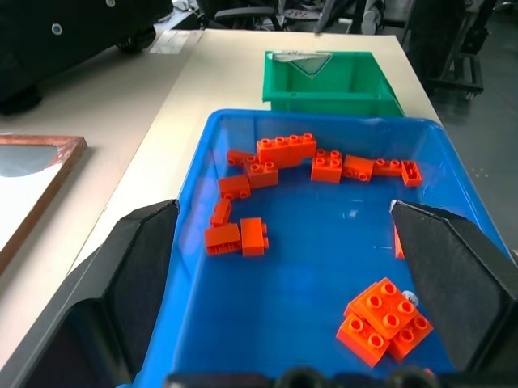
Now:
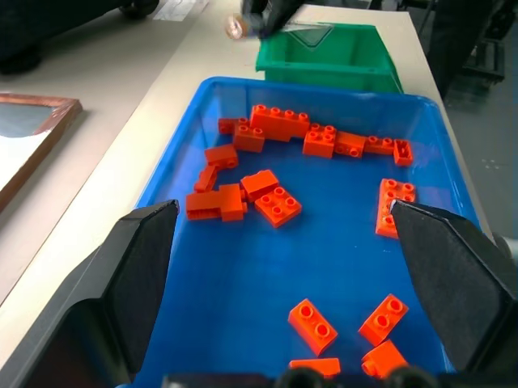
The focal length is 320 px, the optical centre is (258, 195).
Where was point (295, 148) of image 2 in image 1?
[305, 176]
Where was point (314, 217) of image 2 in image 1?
[333, 245]
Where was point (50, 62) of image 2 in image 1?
[50, 101]
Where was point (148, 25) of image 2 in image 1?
[145, 59]
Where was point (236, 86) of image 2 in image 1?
[244, 118]
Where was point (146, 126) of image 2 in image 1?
[154, 160]
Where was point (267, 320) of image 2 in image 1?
[299, 356]
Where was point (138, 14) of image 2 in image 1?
[135, 48]
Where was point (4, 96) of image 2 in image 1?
[6, 138]
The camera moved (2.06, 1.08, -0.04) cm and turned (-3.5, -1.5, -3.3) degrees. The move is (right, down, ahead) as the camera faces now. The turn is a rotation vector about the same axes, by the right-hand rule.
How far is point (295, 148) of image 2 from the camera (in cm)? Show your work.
In image 1: (305, 176)
Lens distortion: small
With the camera's turn undone = (305, 176) rotated by (3.5, 1.5, 3.3) degrees = (315, 159)
Shift in x = 315 - 295 = 20 px
Pixels from centre = 315 - 258 = 57 px
Depth = (focal length · move right - pixels from centre · move ahead) / shift = (320 · 2.06 - 57 · (-0.04)) / 20 = (659.2 - (-2.28)) / 20 = 661.48 / 20 = 33.1 cm
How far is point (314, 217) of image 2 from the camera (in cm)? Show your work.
In image 1: (333, 245)
Lens distortion: small
With the camera's turn undone = (333, 245) rotated by (3.5, 1.5, 3.3) degrees = (339, 230)
Shift in x = 339 - 314 = 25 px
Pixels from centre = 339 - 258 = 81 px
Depth = (focal length · move right - pixels from centre · move ahead) / shift = (320 · 2.06 - 81 · (-0.04)) / 25 = (659.2 - (-3.24)) / 25 = 662.44 / 25 = 26.5 cm
